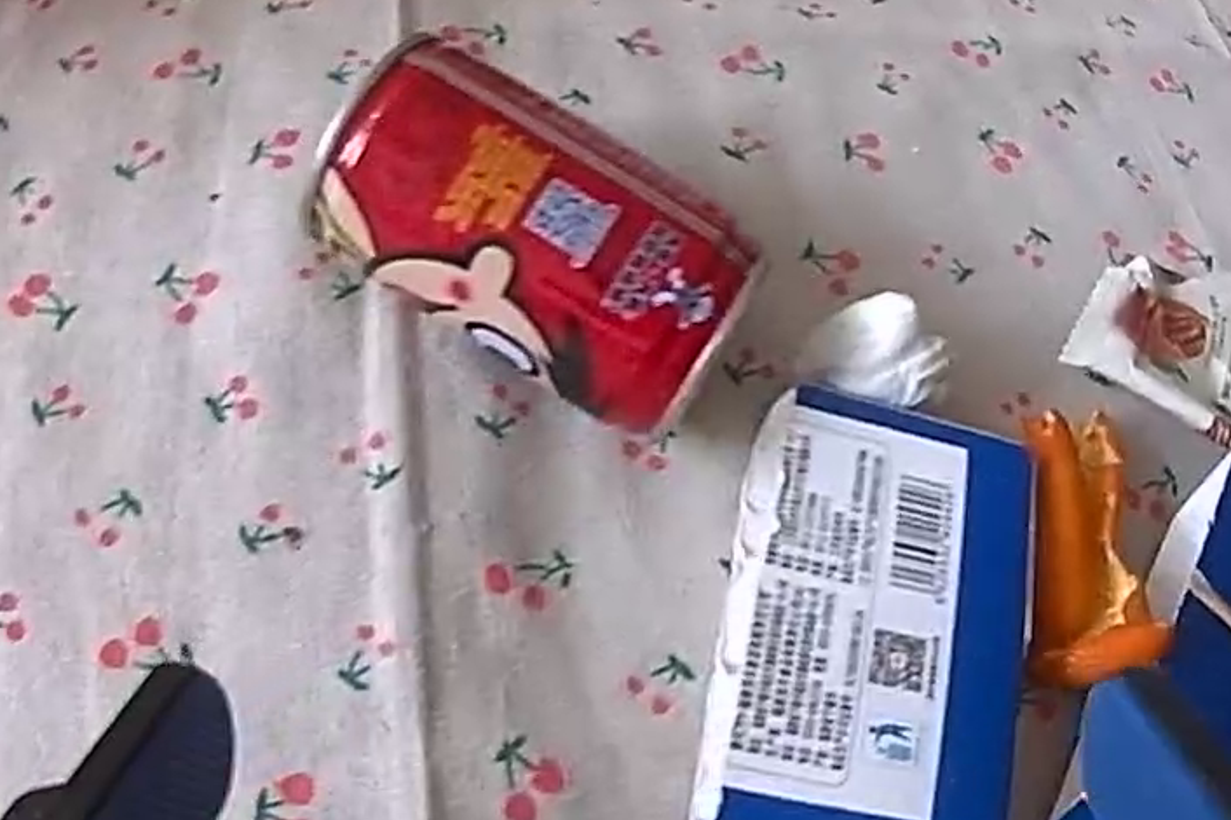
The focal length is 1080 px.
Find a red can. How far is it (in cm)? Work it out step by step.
Pixel: (499, 210)
Edges: (341, 114), (715, 349)
Size in the image = √((715 − 341)² + (349 − 114)²) = 442 px
Physical size ≈ 8.4 cm
Depth = focal length × physical size / size in the image = 1080 × 8.4 / 442 = 20.5 cm
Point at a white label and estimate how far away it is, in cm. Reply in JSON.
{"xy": [856, 595], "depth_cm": 19.7}
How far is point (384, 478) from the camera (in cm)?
20.9
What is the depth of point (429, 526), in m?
0.21
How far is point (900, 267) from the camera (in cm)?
26.8
